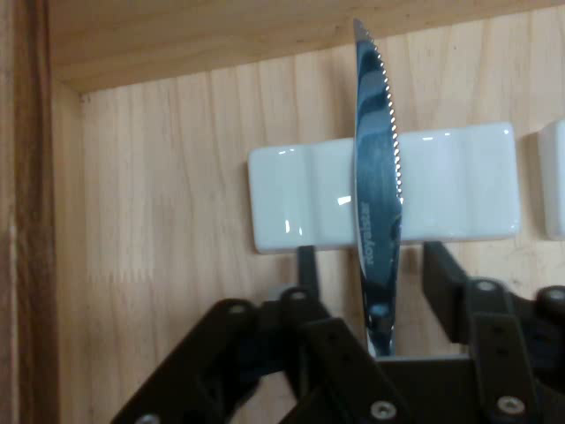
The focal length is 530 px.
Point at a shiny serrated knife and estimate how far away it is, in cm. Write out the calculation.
Pixel: (377, 159)
Edges: (355, 188), (399, 186)
Apparent span = sqrt((399 - 355)^2 + (188 - 186)^2) = 44 px
Actual span ≈ 1.6 cm
Distance = focal length * actual span / apparent span = 530 * 1.6 / 44 = 19.3 cm
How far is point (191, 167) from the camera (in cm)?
24.2
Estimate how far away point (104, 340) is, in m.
0.239
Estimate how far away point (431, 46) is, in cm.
22.8
